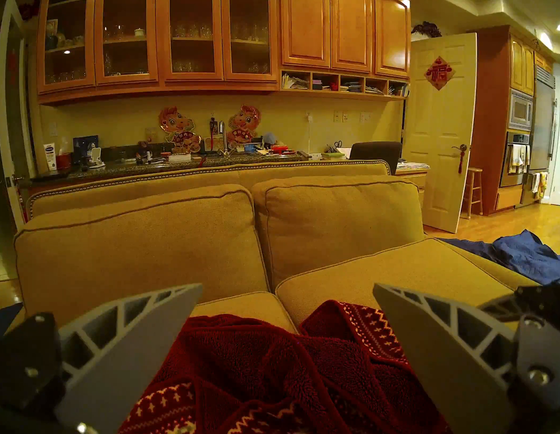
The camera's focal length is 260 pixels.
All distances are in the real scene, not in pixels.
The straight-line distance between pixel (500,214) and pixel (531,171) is 94 centimeters.
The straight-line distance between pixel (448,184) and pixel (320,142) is 139 centimeters.
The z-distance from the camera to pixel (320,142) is 245 centimeters.
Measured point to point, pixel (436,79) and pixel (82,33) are 305 centimeters apart.
